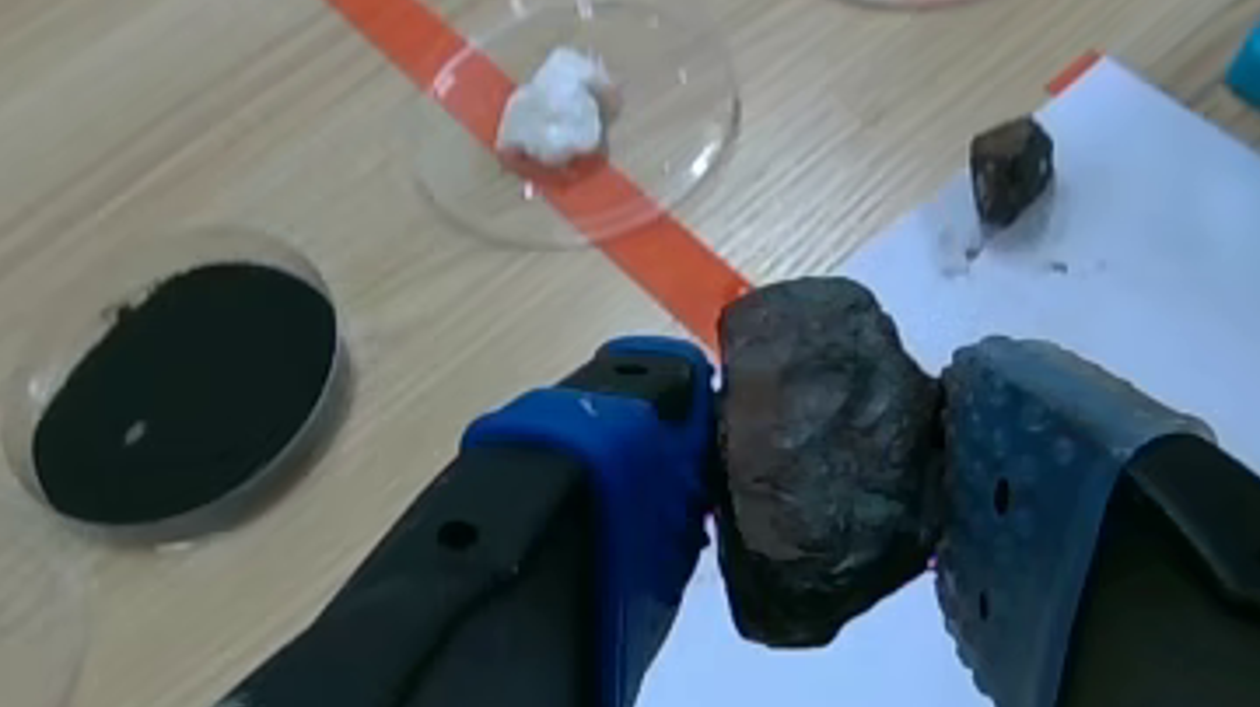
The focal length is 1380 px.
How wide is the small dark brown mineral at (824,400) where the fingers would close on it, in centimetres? A gripper closing on the small dark brown mineral at (824,400) needs an opening of about 2cm.
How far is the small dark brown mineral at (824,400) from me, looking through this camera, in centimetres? In camera coordinates, the small dark brown mineral at (824,400) has a depth of 14cm.
